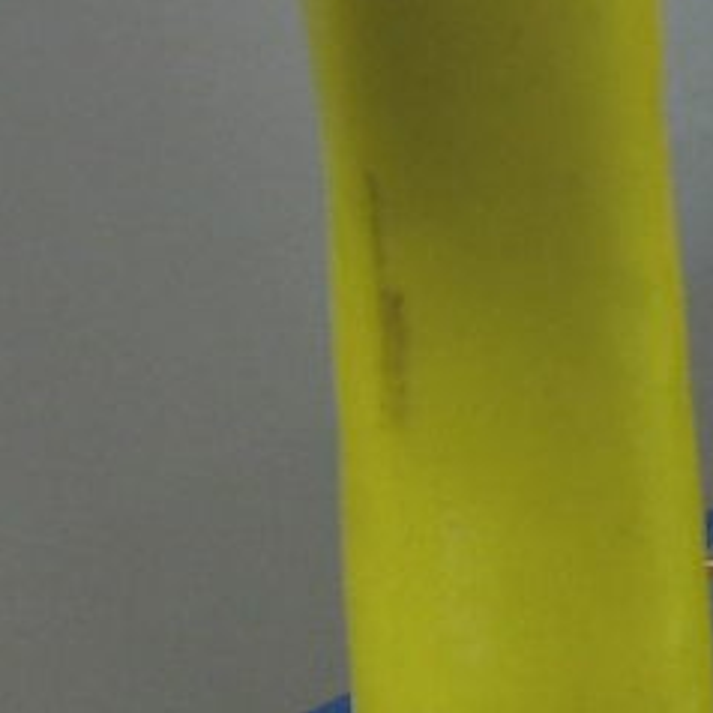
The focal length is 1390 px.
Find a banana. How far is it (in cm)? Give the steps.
Position in the image: (522, 522)
Opposite edges: (331, 250), (672, 222)
Size in pixels = √((672 - 331)² + (250 - 222)²) = 342 px
Physical size ≈ 3.1 cm
Distance from the camera = focal length × physical size / size in pixels = 1390 × 3.1 / 342 = 12.6 cm
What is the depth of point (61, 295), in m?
0.459
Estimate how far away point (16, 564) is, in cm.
41.2
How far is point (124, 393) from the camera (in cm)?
44.3
